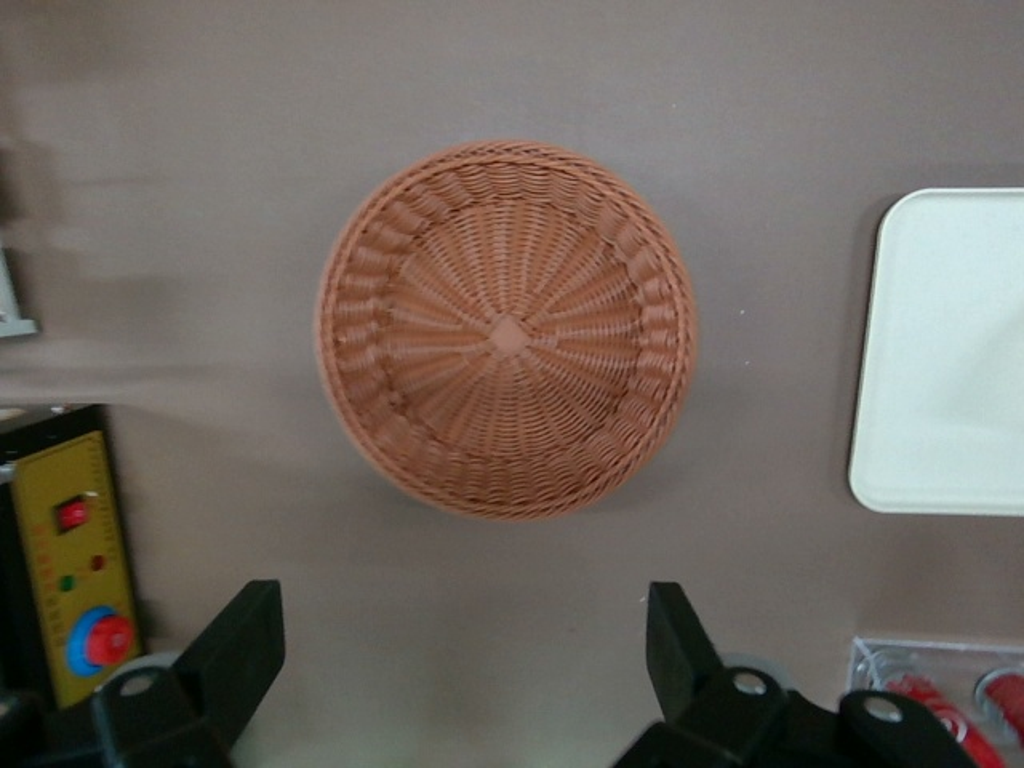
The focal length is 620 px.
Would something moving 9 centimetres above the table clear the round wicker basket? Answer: yes
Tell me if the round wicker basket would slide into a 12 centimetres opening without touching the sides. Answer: no
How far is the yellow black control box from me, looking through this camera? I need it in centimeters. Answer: 52.8 centimetres
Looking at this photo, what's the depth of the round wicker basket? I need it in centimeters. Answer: 52.2 centimetres
